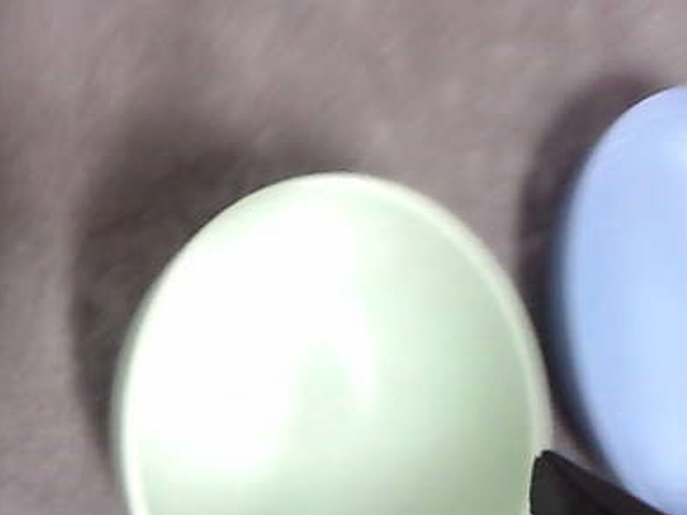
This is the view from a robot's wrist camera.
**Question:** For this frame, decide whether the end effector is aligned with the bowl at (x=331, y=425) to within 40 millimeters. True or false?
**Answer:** false

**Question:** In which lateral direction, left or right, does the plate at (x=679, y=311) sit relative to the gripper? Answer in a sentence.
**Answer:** Relative to my fingers, the plate at (x=679, y=311) is on my right.

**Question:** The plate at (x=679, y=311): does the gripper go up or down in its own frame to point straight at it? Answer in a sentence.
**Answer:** In the gripper's frame, the vertical direction toward the plate at (x=679, y=311) is down.

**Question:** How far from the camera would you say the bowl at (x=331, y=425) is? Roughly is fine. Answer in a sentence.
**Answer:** Looking through the camera, the bowl at (x=331, y=425) is about 270 millimeters away.

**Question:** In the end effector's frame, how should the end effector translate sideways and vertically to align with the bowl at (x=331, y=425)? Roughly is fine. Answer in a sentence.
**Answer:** In the gripper's own frame, pointing the fingers straight at the bowl at (x=331, y=425) calls for a shift of 31 millimeters right and 68 millimeters down.

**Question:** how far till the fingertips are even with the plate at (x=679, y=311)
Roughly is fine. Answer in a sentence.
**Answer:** Along where the gripper points, the separation between its tips and the plate at (x=679, y=311) is 227 millimeters.

